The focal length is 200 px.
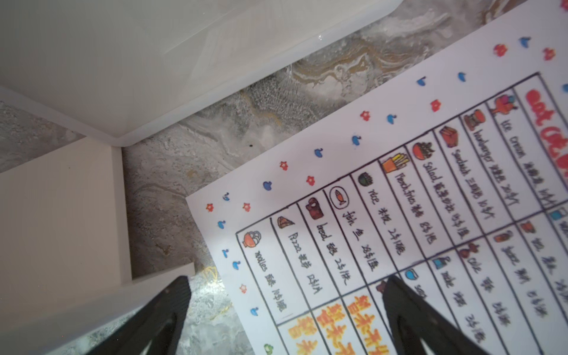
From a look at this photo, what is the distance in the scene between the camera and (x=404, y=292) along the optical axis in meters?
0.081

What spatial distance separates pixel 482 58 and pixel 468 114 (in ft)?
0.109

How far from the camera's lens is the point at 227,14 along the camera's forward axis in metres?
0.106

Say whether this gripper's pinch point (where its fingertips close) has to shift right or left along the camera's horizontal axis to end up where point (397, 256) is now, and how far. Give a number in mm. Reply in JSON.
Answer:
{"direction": "right", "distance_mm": 77}

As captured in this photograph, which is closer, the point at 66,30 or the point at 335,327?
the point at 66,30

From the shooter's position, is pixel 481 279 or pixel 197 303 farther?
pixel 197 303

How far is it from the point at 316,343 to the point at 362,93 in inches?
6.72

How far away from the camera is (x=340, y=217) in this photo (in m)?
0.141

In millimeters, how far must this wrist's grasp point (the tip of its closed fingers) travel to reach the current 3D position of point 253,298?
73

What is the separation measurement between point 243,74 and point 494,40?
16.0cm

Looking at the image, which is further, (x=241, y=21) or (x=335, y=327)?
(x=335, y=327)

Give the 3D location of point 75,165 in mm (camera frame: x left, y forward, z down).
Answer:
(172, 164, -6)

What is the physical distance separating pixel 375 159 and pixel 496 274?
3.99 inches

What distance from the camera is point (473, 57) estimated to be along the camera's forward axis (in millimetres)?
126

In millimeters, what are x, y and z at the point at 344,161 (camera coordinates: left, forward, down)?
(-42, 140, -8)

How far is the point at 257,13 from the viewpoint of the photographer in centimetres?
11.1

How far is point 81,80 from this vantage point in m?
0.112

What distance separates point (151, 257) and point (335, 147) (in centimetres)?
17.0

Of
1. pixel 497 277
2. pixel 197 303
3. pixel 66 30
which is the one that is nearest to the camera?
pixel 66 30

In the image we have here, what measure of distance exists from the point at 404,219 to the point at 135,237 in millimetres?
211

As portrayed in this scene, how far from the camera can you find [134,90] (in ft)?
0.417

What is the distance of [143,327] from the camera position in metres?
0.066

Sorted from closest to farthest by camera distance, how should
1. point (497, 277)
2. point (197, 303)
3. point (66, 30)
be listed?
point (66, 30) < point (497, 277) < point (197, 303)

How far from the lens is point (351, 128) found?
138 mm

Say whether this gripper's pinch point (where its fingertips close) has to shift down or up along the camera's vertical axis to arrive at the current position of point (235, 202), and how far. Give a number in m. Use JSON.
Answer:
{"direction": "up", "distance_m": 0.031}

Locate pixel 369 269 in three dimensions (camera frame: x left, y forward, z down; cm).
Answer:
(-5.9, 13.9, 6.2)

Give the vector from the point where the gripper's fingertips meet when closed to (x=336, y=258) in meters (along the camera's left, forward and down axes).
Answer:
(-0.037, 0.047, 0.005)
